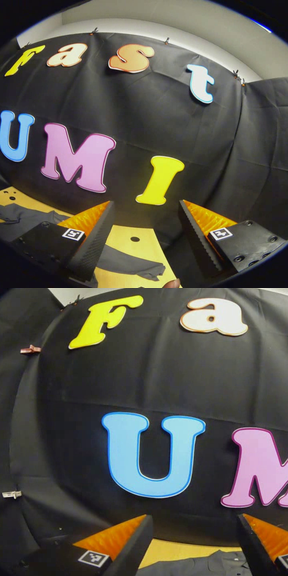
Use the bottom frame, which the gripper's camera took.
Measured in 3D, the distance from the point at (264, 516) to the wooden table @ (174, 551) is 41.9cm.
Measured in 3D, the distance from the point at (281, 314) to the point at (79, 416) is 86.5cm.
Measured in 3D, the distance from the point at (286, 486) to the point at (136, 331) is 78.5cm.
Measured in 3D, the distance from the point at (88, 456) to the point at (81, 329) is 59.1cm.
